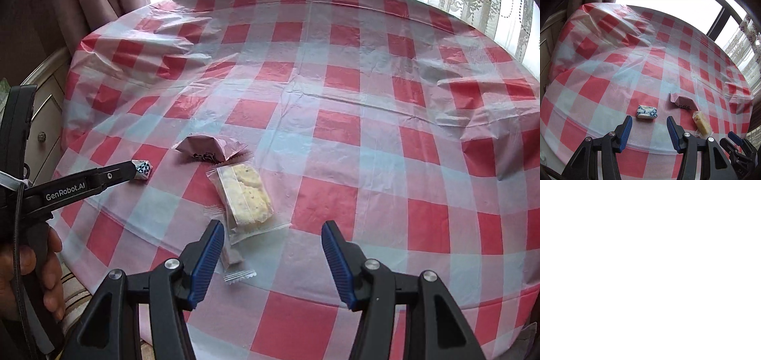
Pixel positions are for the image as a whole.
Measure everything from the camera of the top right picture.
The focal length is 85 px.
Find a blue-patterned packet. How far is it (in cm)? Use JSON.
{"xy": [647, 113], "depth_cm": 14.4}
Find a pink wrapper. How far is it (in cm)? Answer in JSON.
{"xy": [683, 102], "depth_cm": 17.9}
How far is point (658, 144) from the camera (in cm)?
13.5
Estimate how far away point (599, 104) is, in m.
0.140
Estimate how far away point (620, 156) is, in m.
0.106
